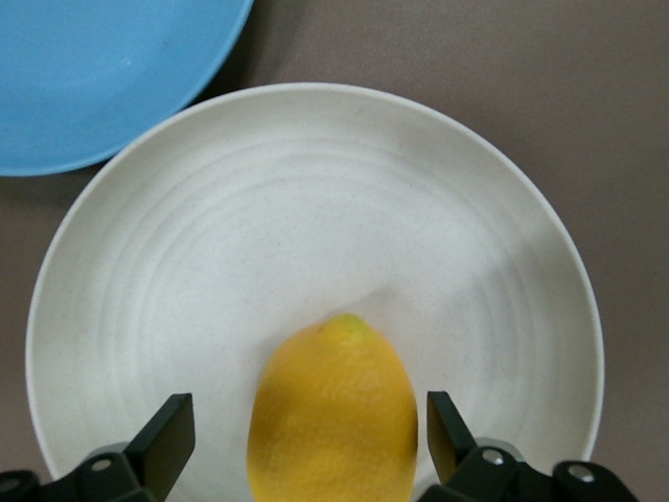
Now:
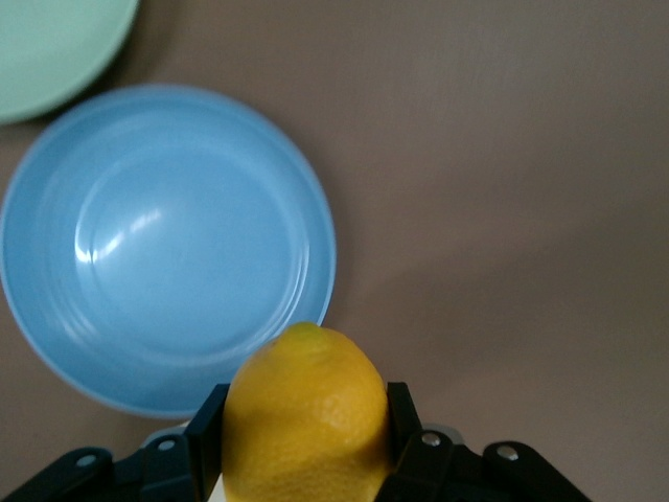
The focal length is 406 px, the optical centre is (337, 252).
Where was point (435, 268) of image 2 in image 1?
out of view
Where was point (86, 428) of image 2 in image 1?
[4, 265]
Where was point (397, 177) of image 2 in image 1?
out of view
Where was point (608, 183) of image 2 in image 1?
out of view
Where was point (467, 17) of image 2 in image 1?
out of view
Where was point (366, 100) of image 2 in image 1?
out of view
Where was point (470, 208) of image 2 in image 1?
out of view
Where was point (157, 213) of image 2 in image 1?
out of view
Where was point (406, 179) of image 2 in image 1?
out of view
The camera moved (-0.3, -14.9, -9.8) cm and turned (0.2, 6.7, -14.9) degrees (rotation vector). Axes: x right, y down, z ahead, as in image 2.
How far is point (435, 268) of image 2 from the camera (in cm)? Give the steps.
In image 1: out of view, so can't triangulate
Estimated depth ≈ 26.9 cm
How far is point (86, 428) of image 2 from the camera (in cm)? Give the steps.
In image 1: (4, 265)
Lens distortion: small
Corrected for the turn = (4, 265) rotated by (-0.2, -6.7, 14.9) degrees = (-75, 166)
Disparity in y = 166 - 428 = -262 px
Pixels from centre = 166 - 252 = -86 px
Depth = (focal length * move down - pixels from centre * move ahead) / disparity = (406 * (-14.9) - (-86) * (-9.8)) / (-262) = (-6049.4 - 842.8) / (-262) = -6892.2 / (-262) = 26.3 cm
